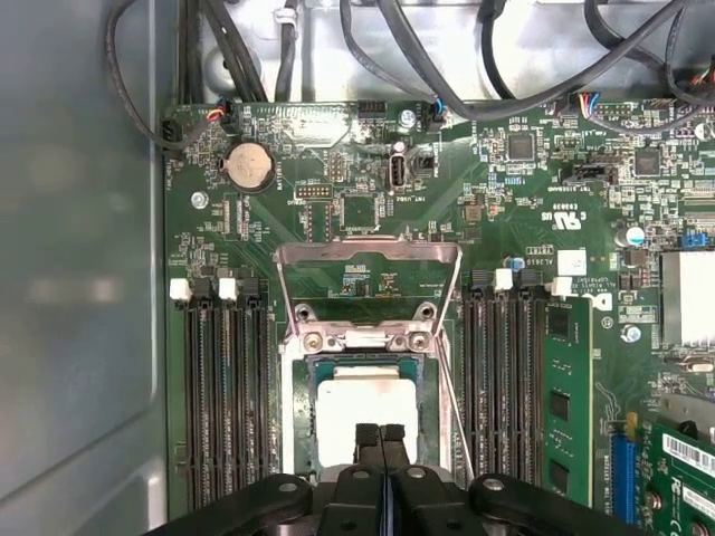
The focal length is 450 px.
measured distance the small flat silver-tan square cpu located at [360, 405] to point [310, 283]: 5.8 cm
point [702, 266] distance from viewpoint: 19.1 cm
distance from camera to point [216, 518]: 9.2 cm
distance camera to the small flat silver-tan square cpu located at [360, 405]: 18.9 cm
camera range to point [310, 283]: 20.0 cm
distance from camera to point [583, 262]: 20.0 cm
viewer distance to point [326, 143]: 20.1 cm
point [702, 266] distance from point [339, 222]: 16.0 cm
